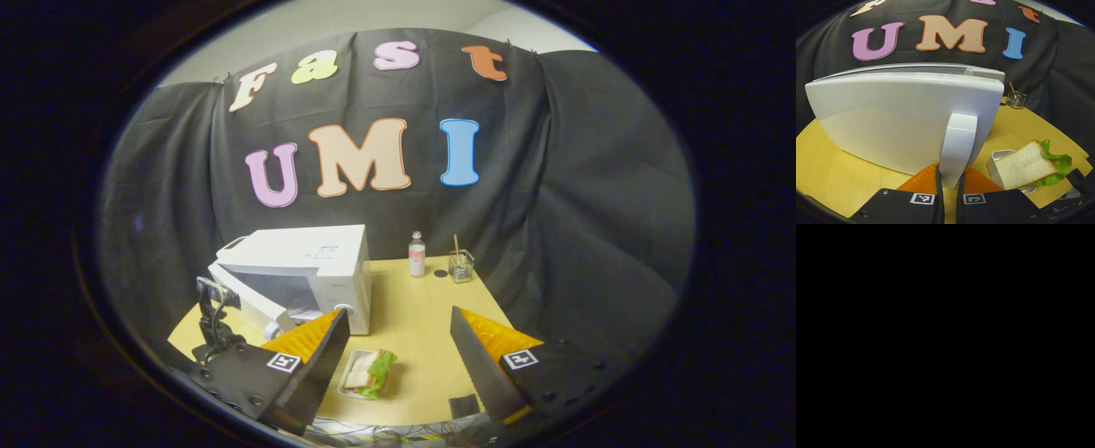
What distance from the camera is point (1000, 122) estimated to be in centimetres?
47.2

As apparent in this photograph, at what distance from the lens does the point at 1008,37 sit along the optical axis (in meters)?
0.538

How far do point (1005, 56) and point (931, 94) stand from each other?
0.717m

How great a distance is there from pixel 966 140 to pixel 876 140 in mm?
127

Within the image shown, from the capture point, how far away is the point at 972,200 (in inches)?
2.44

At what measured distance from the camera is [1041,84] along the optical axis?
25.17 inches

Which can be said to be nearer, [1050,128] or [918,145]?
[918,145]

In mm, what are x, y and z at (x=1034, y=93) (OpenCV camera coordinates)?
(596, -148, 704)

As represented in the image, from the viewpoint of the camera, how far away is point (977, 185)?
8.7 cm

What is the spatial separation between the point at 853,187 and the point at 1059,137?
2.252ft

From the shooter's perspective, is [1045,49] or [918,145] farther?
[1045,49]

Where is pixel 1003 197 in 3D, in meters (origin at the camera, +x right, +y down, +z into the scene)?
(0.038, 0.064, 0.060)

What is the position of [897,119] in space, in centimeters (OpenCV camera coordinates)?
(-4.7, 0.8, 11.9)

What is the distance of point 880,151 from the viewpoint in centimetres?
16.6

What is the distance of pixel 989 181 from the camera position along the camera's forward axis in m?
0.089

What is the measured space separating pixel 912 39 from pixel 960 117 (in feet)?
2.001

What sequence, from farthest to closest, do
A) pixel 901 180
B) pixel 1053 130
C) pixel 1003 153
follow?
pixel 1053 130, pixel 1003 153, pixel 901 180

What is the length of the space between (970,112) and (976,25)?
0.677 meters

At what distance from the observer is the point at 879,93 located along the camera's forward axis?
0.105m

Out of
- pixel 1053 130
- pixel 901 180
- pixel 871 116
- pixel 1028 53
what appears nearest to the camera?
pixel 871 116

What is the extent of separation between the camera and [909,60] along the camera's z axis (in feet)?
1.881

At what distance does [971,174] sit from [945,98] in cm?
8.3

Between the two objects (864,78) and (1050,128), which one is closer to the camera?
(864,78)
